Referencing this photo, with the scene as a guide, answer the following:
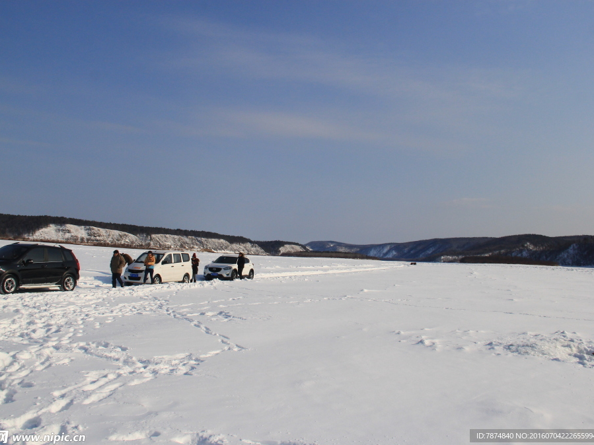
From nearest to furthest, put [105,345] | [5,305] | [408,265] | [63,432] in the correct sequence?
[63,432]
[105,345]
[5,305]
[408,265]

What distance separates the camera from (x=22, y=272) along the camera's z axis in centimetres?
1530

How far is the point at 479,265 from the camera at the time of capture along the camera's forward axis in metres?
65.6

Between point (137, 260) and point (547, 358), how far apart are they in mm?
18172

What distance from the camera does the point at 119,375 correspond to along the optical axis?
6.30 m

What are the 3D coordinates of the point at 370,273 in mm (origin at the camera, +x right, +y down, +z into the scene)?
(6383, 4422, 38446)

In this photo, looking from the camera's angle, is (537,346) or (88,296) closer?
(537,346)

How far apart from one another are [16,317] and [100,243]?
58829mm

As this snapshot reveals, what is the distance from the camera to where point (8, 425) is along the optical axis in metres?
4.56

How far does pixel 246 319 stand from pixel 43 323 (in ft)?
15.2

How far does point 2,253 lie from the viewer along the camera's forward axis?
15.5 metres

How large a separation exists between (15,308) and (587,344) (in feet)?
43.8

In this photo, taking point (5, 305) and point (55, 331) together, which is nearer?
point (55, 331)

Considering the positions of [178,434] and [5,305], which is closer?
[178,434]

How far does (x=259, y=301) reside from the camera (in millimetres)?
14922

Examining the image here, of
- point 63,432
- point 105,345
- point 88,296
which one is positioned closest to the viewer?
point 63,432

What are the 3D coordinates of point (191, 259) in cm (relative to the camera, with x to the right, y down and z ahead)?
(-597, 211, 2458)

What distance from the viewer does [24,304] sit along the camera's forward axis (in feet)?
39.7

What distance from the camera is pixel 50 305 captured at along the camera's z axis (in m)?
12.2

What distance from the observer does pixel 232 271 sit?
24257 millimetres

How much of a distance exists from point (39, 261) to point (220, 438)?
1459 centimetres

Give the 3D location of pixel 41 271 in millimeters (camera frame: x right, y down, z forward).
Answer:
(-9482, 1810, 16017)

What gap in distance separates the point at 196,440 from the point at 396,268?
5096 centimetres
